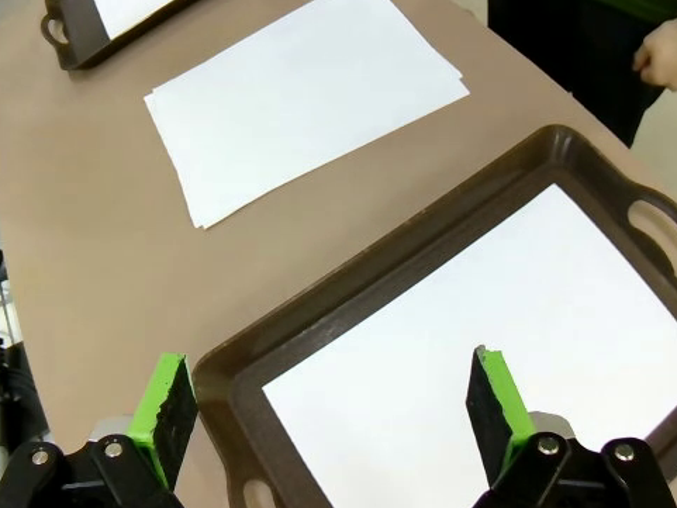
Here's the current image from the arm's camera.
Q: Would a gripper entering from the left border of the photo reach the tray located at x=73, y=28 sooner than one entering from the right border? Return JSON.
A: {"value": "yes"}
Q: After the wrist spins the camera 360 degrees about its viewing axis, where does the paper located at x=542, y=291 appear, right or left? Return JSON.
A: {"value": "right"}
